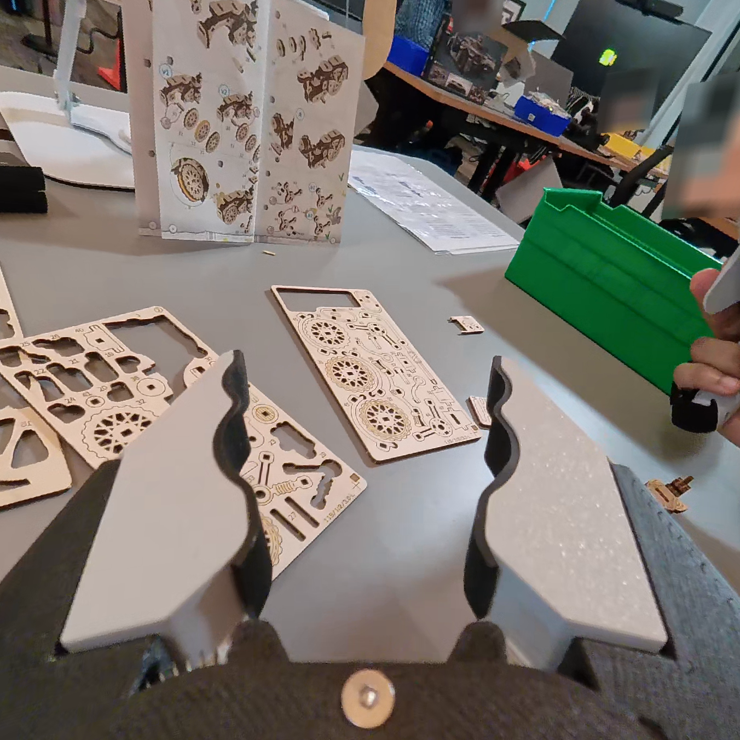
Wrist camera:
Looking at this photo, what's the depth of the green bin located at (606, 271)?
457 mm.
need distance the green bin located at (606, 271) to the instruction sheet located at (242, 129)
364 mm.
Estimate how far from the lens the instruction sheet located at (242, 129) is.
333 mm.
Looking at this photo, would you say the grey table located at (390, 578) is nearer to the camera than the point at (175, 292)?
Yes.
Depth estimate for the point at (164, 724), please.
46 mm.
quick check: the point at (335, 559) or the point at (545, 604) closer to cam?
The point at (545, 604).
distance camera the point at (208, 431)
97 mm.
